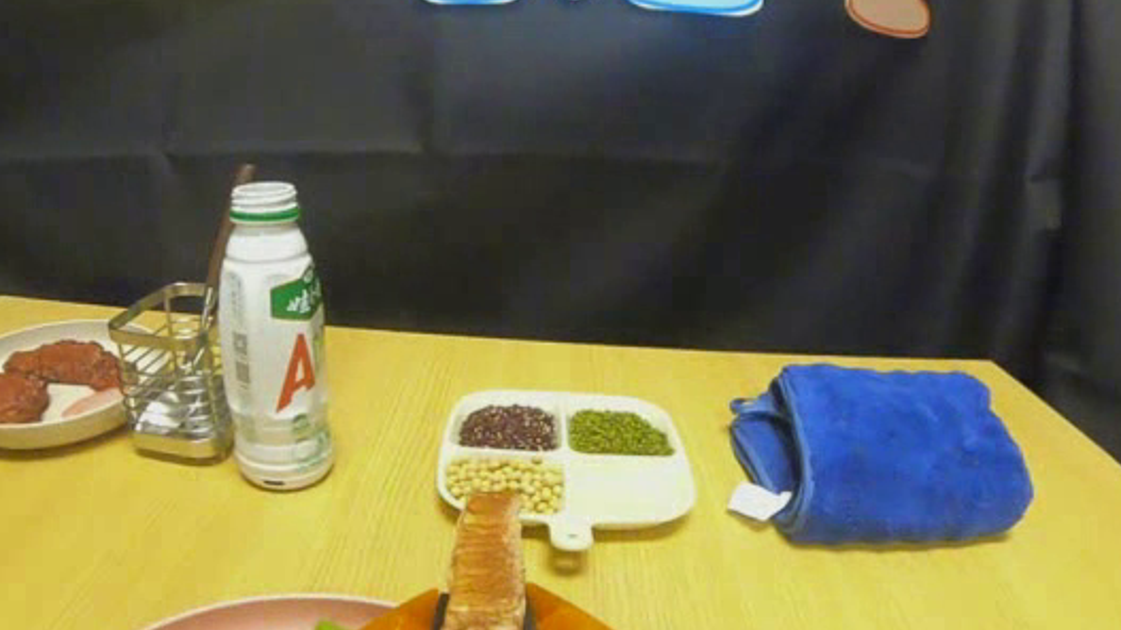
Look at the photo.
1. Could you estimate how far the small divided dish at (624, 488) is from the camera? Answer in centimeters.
39.6 cm
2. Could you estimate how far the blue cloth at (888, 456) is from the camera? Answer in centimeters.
35.4 cm
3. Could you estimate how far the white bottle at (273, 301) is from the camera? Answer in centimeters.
34.6 cm
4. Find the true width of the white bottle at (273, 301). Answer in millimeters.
57 mm
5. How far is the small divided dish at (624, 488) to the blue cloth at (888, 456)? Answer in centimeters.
16.1 cm
